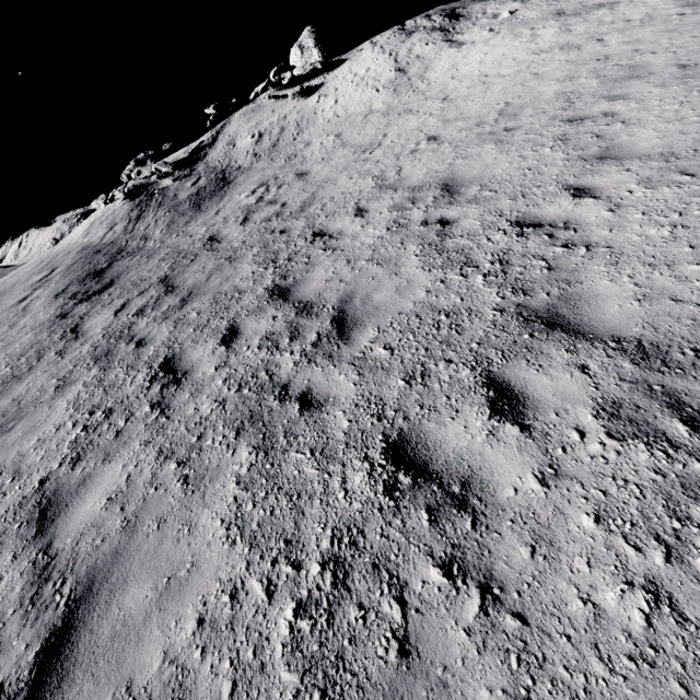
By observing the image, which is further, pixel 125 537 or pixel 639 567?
pixel 125 537

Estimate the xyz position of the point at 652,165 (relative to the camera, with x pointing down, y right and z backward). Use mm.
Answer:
(-2715, 4455, -5156)

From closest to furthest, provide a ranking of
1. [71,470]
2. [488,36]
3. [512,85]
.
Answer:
[71,470], [512,85], [488,36]

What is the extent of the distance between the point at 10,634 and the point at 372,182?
378 inches

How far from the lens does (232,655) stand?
233 cm

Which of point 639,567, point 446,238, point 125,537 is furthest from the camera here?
point 446,238

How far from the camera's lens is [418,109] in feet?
40.8

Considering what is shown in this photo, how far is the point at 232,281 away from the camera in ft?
23.7

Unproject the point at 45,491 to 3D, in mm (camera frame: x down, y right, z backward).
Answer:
(1654, -3556, -4086)

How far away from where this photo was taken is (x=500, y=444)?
113 inches

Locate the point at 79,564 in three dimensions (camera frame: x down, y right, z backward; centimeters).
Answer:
(197, -248, -321)

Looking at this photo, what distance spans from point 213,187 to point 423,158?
9153mm

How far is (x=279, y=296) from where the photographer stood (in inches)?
238

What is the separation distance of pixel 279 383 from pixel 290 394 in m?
0.29

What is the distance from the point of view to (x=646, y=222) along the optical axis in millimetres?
4324

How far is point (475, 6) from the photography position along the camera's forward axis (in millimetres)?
18219

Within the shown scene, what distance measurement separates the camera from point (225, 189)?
13625 millimetres

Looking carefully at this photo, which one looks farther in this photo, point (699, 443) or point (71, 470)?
point (71, 470)

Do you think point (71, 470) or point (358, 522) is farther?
point (71, 470)

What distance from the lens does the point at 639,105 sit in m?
6.74

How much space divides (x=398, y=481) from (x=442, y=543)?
564 millimetres

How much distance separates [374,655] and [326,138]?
51.5ft

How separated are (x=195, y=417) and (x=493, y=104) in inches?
446
